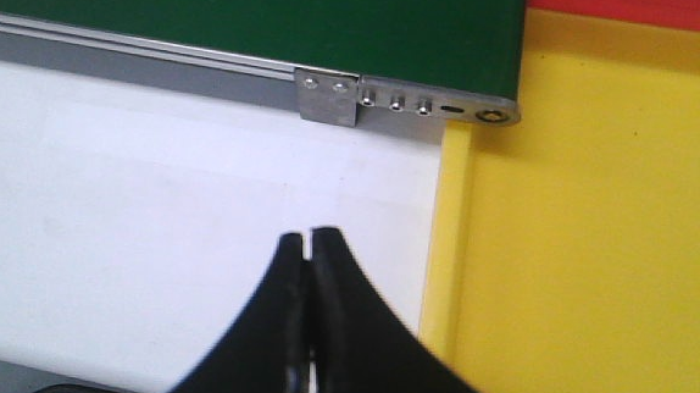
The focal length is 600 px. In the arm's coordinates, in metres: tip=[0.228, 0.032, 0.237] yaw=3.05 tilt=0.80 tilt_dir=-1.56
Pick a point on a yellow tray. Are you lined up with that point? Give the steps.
Yellow tray: at (562, 299)
Where the gripper would land if it went straight down: (360, 348)
Offset right in the image: about 0.107 m
Offset up in the image: about 0.021 m
Image right, in the arm's axes = (cos(yaw), sin(yaw)) = (cos(3.05), sin(3.05)) = (-0.996, 0.091)
Image up, in the arm's axes = (-sin(yaw), cos(yaw)) = (-0.091, -0.996)
Move = offset right * image right + offset up * image up = 0.107 * (-0.996, 0.091) + 0.021 * (-0.091, -0.996) = (-0.108, -0.011) m
Goal = tip + move = (0.228, 0.032) + (-0.108, -0.011) = (0.120, 0.021) m
Length of the move = sqrt((-0.108)^2 + (-0.011)^2) = 0.109 m
Lined up (within 0.02 m)? 0.109 >= 0.02, so no
